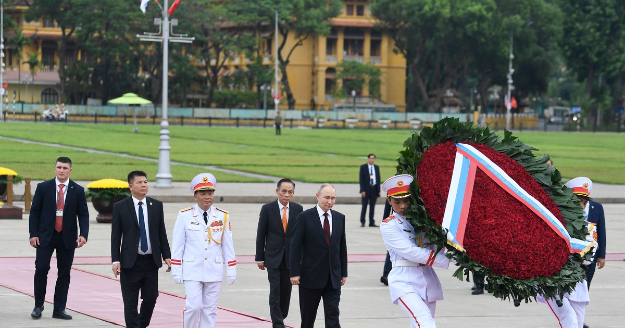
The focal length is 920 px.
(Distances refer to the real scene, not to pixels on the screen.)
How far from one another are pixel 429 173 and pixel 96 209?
1373 cm

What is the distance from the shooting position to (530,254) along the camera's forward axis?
23.8ft

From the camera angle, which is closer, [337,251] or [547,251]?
[547,251]

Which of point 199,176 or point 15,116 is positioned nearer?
point 199,176

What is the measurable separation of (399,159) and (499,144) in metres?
0.90

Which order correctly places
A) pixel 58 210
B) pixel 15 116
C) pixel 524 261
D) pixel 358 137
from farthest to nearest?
pixel 15 116, pixel 358 137, pixel 58 210, pixel 524 261

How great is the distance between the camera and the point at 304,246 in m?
8.89

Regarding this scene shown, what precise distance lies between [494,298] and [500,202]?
5391 mm

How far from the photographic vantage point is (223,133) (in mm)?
63250

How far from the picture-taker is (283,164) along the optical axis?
37156mm

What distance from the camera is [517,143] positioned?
823 centimetres

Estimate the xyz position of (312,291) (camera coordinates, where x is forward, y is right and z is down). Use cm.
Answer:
(884, 0, 122)

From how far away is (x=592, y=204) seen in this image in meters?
11.0

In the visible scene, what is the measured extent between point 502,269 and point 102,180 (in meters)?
14.4

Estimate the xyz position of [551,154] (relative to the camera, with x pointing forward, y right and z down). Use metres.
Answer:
(48.66, 12.60, -0.51)

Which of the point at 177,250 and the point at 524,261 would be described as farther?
the point at 177,250

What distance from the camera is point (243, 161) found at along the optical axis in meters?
38.3

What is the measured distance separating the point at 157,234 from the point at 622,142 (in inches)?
2501

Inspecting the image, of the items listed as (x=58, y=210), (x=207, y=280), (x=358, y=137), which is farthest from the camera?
(x=358, y=137)

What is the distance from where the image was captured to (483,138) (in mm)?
8023

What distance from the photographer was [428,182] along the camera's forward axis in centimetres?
756

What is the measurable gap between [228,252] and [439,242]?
2.41 metres

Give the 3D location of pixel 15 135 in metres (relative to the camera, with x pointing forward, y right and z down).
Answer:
(50.59, -16.23, -1.58)
